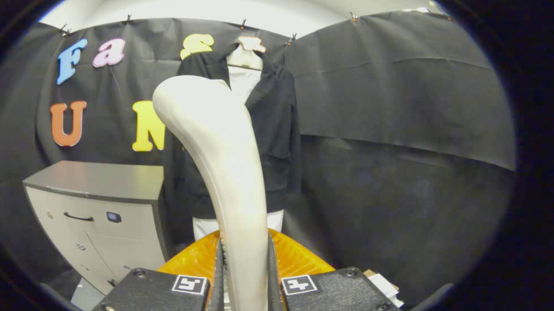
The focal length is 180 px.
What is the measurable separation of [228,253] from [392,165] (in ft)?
2.20

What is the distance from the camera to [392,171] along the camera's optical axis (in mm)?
578

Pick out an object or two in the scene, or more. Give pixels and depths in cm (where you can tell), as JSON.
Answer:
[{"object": "mannequin", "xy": [246, 54], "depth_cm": 53.6}, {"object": "dark jacket", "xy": [278, 121], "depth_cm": 60.1}, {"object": "grey drawer cabinet", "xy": [103, 205], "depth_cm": 28.4}, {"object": "cream-white garment steamer", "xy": [222, 177]}]

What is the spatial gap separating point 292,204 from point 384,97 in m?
0.82

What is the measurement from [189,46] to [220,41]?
193 mm

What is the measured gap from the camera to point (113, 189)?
0.33 meters

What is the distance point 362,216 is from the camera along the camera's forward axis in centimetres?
67.1

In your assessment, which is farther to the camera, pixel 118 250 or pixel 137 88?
pixel 137 88

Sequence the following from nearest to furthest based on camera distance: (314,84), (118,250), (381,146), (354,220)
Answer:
1. (118,250)
2. (381,146)
3. (354,220)
4. (314,84)

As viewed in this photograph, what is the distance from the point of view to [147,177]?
491 millimetres

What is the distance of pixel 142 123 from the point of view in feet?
2.45

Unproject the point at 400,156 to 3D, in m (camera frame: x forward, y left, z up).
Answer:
(0.547, -0.459, -0.002)

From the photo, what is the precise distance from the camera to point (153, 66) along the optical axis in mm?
695

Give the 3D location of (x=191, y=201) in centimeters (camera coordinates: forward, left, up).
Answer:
(50.5, 26.3, -16.7)

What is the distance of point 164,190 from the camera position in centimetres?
49.2

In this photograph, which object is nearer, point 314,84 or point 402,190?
point 402,190

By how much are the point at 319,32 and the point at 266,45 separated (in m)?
0.40

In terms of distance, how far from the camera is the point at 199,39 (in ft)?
2.56
